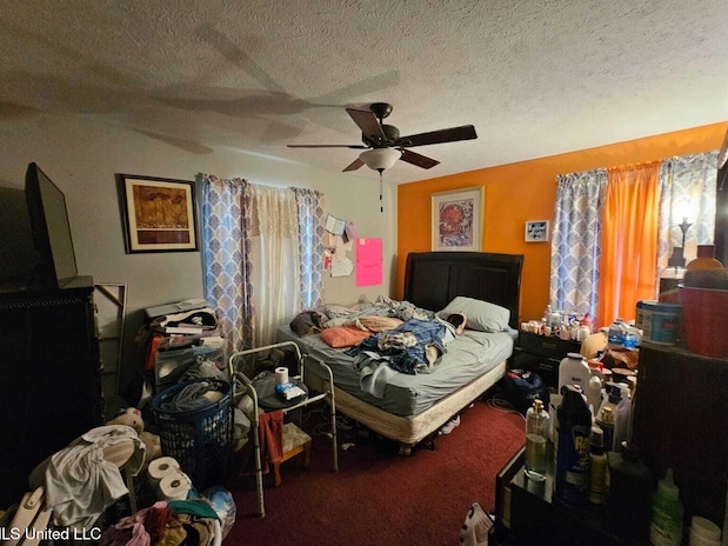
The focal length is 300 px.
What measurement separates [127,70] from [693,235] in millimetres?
4046

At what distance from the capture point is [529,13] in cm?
125

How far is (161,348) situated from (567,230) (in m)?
3.78

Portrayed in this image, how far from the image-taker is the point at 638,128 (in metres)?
2.48

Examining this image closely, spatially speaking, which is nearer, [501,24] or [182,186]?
[501,24]

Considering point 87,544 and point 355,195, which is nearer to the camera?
point 87,544

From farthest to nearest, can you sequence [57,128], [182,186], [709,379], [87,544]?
[182,186] > [57,128] > [87,544] > [709,379]

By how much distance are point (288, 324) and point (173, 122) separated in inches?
83.0

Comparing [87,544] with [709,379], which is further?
[87,544]

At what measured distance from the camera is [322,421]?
8.55 ft

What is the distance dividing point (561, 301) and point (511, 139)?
1.71 metres

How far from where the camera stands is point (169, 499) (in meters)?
1.23

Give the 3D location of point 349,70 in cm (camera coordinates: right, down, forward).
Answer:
(-8, -109, 163)

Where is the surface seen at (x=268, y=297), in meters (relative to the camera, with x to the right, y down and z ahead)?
(-1.03, 0.26, 3.24)

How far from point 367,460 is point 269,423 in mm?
788

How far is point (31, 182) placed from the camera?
1.42 meters

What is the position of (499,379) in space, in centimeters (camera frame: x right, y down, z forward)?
(131, 104, 292)

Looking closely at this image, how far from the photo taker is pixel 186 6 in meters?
1.19

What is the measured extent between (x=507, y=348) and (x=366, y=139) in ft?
7.74

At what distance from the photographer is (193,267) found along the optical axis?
283 cm

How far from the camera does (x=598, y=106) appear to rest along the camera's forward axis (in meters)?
2.07

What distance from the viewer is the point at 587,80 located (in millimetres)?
1744

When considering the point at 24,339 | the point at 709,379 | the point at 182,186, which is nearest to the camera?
the point at 709,379
